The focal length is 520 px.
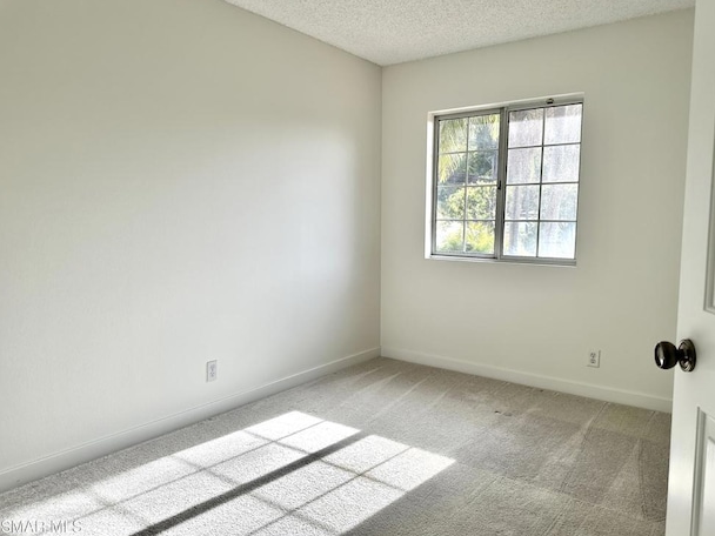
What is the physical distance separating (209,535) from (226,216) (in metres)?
1.83

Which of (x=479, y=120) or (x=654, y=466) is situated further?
(x=479, y=120)

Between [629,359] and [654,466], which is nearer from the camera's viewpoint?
[654,466]

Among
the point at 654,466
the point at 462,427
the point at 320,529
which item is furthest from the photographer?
the point at 462,427

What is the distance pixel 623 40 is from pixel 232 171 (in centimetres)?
263

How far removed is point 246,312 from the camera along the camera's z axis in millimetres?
3392

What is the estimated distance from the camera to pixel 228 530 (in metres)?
2.05

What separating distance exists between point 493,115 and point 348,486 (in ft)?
9.44

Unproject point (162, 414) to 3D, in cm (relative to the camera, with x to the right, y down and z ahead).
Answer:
(-111, 84, 296)

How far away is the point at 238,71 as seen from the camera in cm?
322

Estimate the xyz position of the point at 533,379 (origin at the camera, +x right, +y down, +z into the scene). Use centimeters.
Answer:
(131, 83, 382)

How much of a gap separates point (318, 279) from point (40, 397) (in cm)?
198

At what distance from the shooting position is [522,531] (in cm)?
205

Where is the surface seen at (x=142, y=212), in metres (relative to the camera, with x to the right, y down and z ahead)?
(-1.15, -0.30, 2.77)

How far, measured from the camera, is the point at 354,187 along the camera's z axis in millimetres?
4211

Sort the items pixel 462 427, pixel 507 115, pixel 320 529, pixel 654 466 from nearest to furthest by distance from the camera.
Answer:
pixel 320 529 < pixel 654 466 < pixel 462 427 < pixel 507 115

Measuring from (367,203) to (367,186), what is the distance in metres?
0.15

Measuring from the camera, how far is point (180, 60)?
290 centimetres

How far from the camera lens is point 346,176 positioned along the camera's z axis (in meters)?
4.12

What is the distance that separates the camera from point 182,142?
294cm

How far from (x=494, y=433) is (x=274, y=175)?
2.16 metres

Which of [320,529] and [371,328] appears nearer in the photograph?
[320,529]

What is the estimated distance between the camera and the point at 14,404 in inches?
92.4
